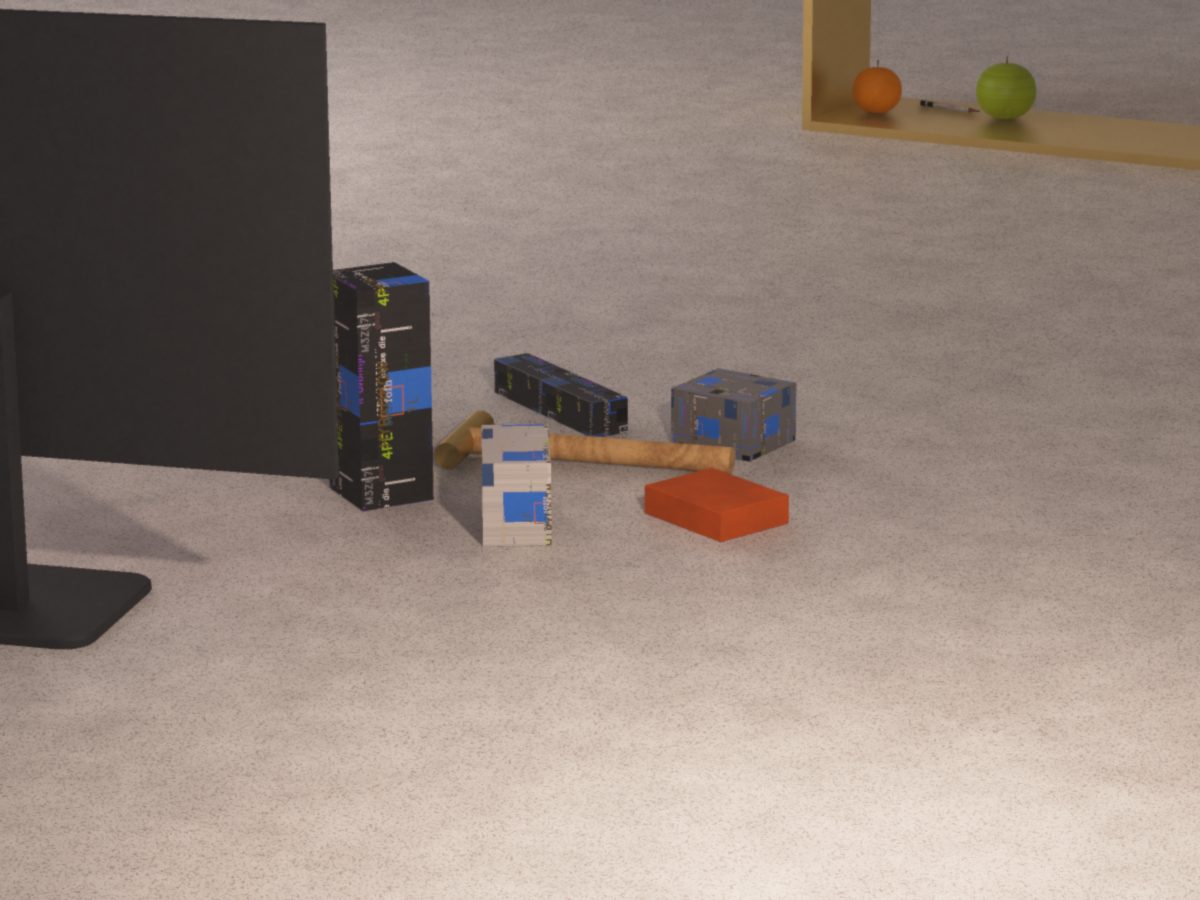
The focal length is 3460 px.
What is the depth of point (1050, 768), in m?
2.591
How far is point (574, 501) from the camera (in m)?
3.201
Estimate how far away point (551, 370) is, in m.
3.484
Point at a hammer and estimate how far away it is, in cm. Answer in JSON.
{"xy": [592, 449], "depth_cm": 329.6}
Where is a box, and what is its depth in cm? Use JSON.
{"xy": [516, 485], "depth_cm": 306.2}
